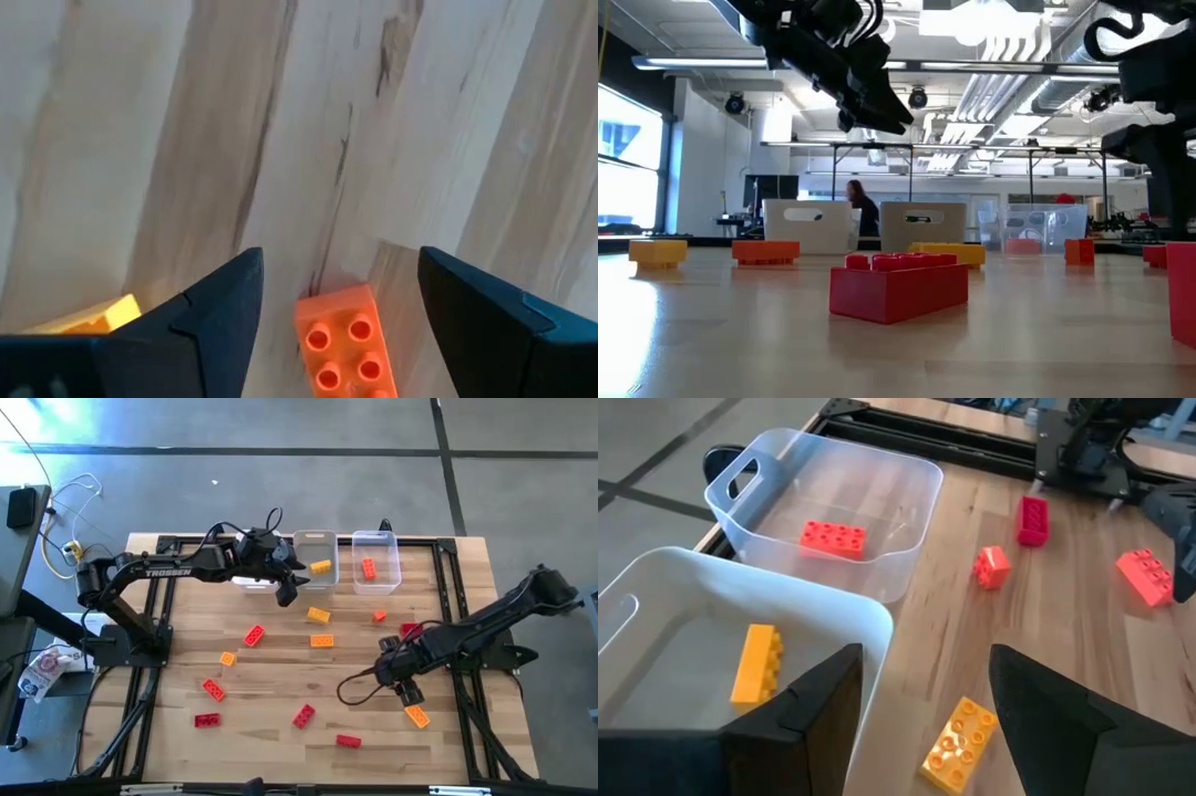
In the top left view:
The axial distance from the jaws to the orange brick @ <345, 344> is 0.6 cm.
